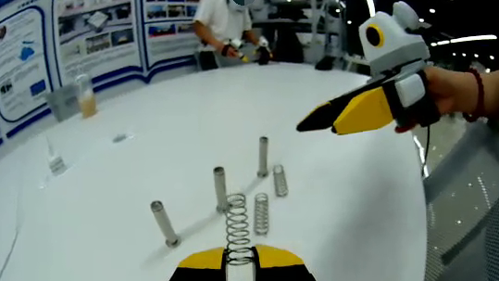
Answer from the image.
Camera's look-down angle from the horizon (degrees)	28 degrees
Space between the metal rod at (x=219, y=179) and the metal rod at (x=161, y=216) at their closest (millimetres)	58mm
